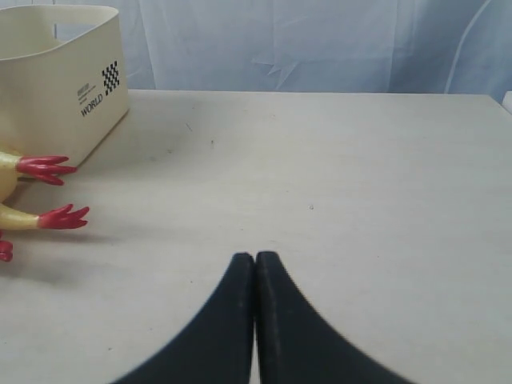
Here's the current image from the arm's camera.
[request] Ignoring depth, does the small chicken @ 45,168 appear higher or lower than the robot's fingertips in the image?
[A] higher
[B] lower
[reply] [A]
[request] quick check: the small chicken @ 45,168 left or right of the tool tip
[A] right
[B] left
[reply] [B]
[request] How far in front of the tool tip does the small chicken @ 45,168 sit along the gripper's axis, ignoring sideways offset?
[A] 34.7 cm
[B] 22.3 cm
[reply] [B]
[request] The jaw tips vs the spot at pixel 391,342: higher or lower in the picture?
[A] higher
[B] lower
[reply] [A]
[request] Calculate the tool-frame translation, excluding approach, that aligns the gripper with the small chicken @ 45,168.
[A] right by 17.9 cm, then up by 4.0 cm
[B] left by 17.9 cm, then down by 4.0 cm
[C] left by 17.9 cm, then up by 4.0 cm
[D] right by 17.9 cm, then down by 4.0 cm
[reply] [B]
